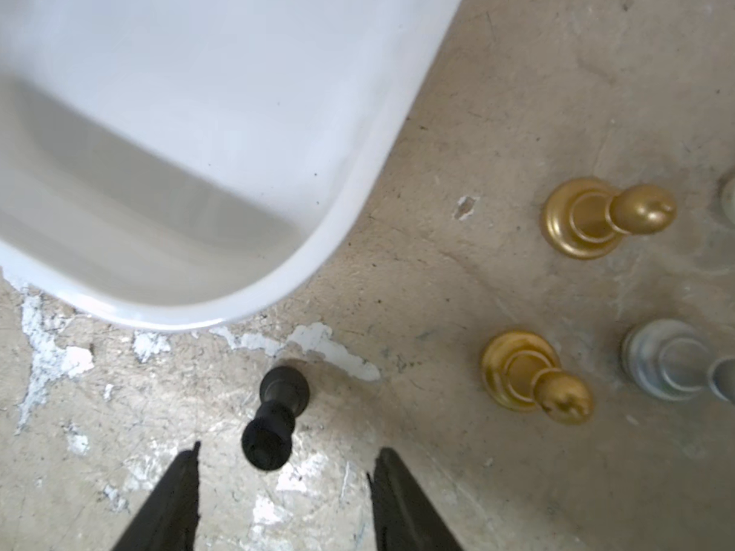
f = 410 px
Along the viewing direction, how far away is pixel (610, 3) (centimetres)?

I'd say 16.0cm.

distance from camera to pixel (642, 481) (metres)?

That's 0.168m.

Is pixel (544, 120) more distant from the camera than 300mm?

No.

